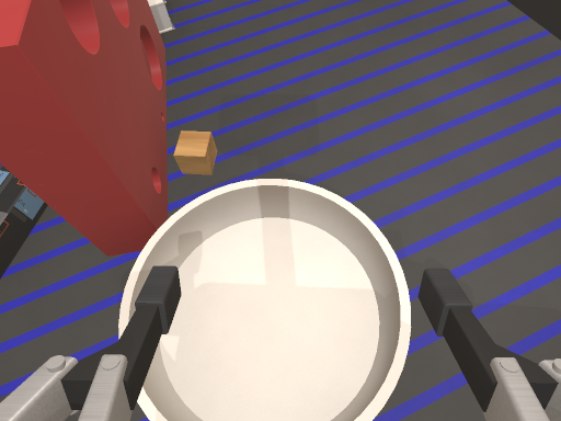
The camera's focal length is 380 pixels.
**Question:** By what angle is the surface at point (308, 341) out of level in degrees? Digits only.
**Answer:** 0

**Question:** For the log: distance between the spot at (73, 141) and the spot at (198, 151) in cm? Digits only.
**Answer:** 9

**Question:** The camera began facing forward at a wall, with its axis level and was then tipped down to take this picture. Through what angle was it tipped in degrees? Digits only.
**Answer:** 60

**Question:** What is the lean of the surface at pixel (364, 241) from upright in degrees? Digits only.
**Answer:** 7

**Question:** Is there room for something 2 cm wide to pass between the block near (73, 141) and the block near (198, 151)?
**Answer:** nope

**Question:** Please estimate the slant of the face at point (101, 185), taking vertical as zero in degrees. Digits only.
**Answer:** 0

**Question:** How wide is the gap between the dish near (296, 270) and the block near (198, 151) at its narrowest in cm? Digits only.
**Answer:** 3

